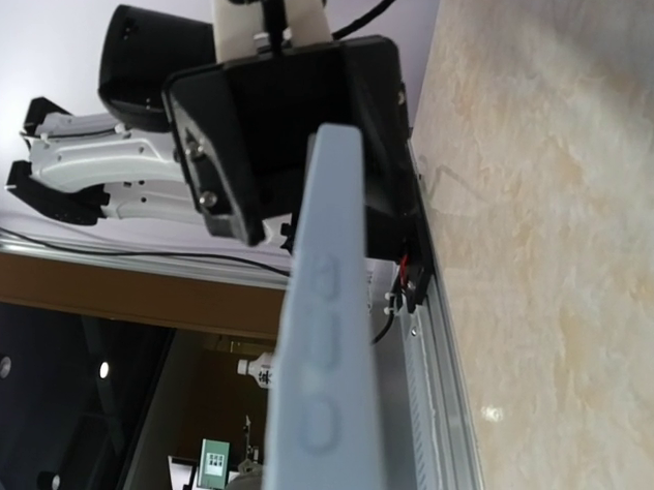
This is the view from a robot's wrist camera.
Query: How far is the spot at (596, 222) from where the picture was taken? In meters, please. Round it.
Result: About 0.22 m from the camera.
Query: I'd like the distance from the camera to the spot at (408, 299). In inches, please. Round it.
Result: I'd estimate 22 in.
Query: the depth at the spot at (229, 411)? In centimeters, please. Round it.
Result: Approximately 603 cm.
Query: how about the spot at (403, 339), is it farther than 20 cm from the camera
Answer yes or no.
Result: Yes.
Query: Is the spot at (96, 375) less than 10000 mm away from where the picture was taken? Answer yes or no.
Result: Yes.
